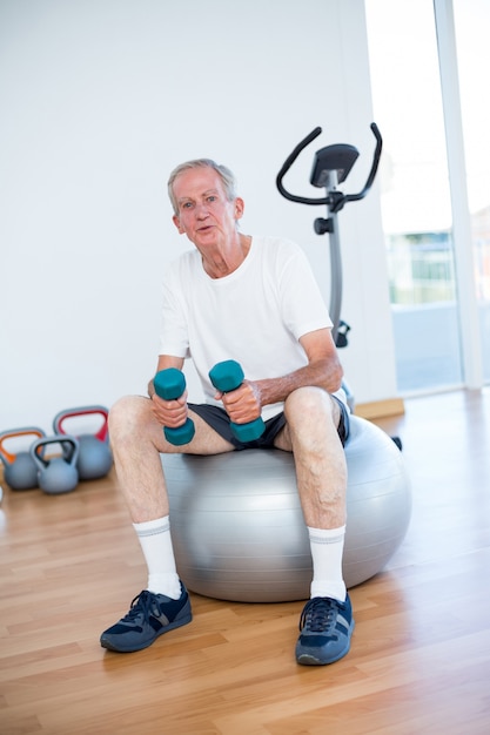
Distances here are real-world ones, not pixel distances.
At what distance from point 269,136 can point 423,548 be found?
2572 mm

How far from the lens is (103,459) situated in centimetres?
367

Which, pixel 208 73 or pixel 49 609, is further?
pixel 208 73

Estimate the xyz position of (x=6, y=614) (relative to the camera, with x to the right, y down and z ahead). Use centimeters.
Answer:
(-58, 61, 210)

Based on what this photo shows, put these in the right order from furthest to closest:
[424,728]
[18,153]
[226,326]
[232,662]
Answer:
[18,153] > [226,326] > [232,662] > [424,728]

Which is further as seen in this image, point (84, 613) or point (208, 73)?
point (208, 73)

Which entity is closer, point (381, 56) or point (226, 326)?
point (226, 326)

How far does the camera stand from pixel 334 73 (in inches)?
171

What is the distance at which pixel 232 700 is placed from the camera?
150 centimetres

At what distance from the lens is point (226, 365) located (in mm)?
1611

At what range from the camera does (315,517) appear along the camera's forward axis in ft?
5.64

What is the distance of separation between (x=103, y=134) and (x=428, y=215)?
186 cm

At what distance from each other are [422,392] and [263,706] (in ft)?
11.5

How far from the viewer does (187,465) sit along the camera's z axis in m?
2.02

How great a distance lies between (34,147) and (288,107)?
4.16ft

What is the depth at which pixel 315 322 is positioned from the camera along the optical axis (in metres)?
1.88

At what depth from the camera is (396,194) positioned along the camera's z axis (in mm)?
4672

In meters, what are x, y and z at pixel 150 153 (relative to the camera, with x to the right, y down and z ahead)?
(-0.44, -1.01, 4.02)

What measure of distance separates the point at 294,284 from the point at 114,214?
2243 mm

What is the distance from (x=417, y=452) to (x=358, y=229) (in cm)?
144

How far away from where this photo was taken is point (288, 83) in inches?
167

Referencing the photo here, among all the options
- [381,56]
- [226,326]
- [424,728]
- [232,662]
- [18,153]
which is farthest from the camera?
[381,56]

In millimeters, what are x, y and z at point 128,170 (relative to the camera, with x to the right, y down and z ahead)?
(-542, -917, 3988)
